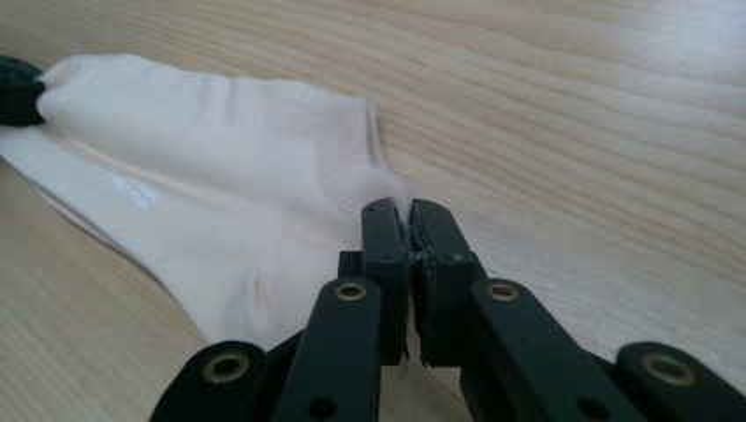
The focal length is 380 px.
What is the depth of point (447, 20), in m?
0.163
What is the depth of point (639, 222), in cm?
11.1
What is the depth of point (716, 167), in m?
0.114
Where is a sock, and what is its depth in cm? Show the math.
Position in the image: (219, 171)
Opposite edges: (127, 253), (277, 81)
Apparent size = sqrt((277 - 127)^2 + (253 - 81)^2) = 228 px
Physical size ≈ 7.9 cm
Distance = focal length * physical size / apparent size = 380 * 7.9 / 228 = 13.2 cm
